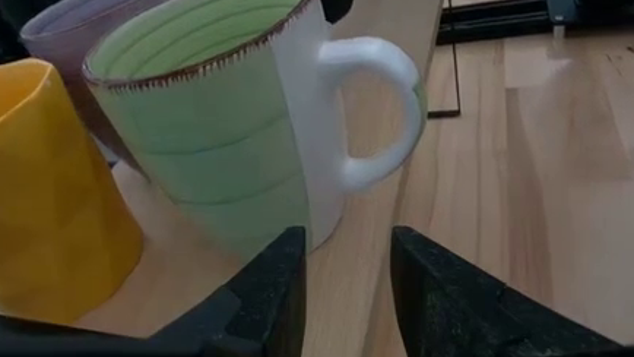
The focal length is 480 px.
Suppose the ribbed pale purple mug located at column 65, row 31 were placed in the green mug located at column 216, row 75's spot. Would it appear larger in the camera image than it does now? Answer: Yes.
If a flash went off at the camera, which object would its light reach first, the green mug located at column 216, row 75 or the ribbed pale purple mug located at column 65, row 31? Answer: The green mug.
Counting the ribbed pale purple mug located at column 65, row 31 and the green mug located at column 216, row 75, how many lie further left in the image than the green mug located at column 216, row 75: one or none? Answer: One.
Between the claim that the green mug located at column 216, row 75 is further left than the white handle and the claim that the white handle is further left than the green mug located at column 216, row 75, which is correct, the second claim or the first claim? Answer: The first claim.
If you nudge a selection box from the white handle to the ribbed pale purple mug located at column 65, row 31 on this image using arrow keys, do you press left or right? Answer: Left.
